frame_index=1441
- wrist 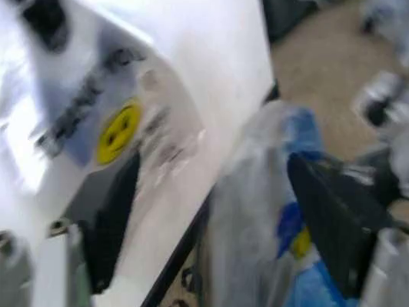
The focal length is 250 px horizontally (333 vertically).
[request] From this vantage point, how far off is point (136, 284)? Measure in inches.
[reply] 23.1 inches
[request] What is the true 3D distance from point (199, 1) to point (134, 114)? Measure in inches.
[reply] 9.7 inches
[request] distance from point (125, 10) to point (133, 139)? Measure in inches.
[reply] 7.0 inches
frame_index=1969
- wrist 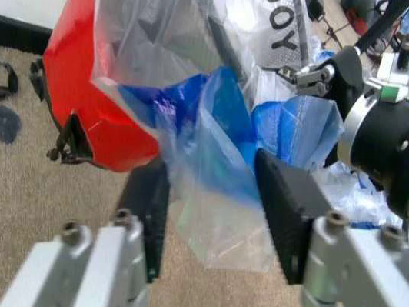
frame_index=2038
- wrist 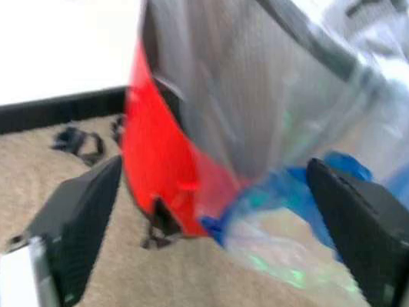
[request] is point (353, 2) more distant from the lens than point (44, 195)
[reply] No
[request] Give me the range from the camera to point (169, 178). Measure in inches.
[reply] 10.0 inches
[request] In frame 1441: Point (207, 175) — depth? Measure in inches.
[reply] 27.6 inches
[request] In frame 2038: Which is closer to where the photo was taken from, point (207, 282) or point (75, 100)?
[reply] Point (207, 282)
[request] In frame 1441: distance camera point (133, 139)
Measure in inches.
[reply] 19.6 inches
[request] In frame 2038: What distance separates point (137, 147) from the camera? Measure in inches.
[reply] 10.8 inches
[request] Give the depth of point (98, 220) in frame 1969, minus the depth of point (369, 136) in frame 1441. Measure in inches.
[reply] -9.3 inches
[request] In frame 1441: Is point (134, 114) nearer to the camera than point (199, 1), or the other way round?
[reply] Point (134, 114)
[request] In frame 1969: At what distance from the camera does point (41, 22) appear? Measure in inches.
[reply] 18.6 inches
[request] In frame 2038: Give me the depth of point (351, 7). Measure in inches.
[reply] 10.6 inches
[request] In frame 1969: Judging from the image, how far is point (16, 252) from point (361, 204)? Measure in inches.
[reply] 34.6 inches
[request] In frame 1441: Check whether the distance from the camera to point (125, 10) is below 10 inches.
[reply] No
